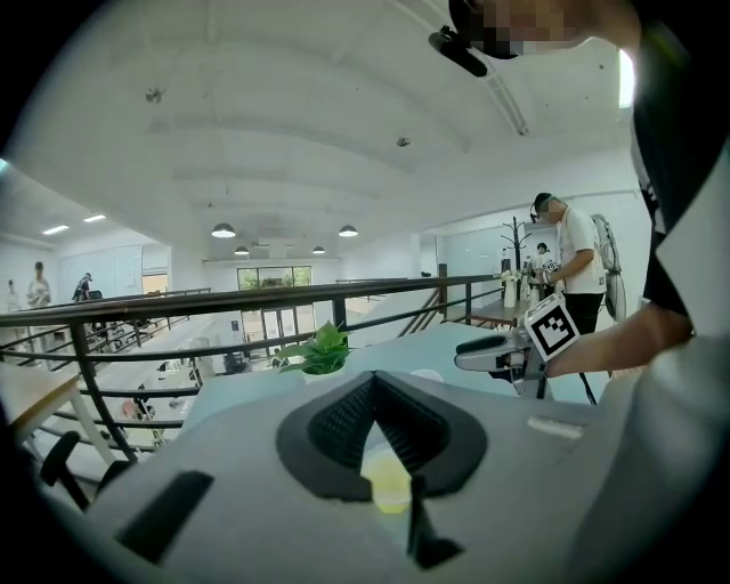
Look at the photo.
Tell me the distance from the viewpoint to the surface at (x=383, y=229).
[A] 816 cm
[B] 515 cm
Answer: B
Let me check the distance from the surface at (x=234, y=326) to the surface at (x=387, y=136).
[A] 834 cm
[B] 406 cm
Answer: A
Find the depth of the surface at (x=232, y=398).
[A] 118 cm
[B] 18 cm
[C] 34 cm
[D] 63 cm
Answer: C
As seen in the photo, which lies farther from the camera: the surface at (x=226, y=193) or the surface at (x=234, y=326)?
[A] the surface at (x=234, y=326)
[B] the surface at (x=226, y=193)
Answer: A
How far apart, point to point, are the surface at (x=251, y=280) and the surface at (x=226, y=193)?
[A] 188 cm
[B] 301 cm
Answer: B
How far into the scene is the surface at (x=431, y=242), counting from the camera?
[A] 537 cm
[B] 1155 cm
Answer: A
